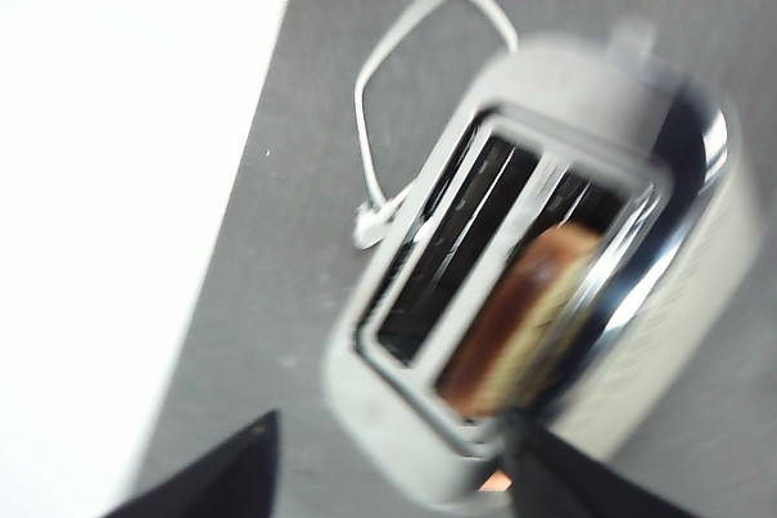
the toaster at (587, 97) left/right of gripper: right
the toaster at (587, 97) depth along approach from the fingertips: 20.1 cm
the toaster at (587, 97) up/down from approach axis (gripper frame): 6.9 cm up
